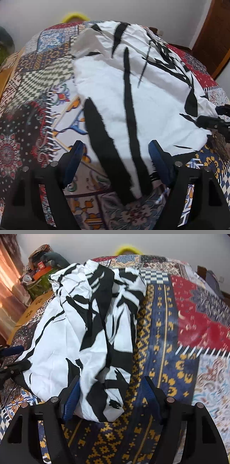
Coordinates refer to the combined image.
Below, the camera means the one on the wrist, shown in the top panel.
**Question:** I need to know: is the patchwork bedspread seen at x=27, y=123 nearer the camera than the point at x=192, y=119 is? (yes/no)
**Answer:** no

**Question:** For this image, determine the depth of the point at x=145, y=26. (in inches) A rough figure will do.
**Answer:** 21 in or so.

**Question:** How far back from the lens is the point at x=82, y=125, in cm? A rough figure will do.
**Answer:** I'd say 15 cm.

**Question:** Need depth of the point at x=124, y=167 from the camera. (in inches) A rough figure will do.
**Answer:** Looks like 4 in.

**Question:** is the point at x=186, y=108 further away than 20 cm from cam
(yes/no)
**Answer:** no

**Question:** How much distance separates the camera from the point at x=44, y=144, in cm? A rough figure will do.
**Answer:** It's about 15 cm away.

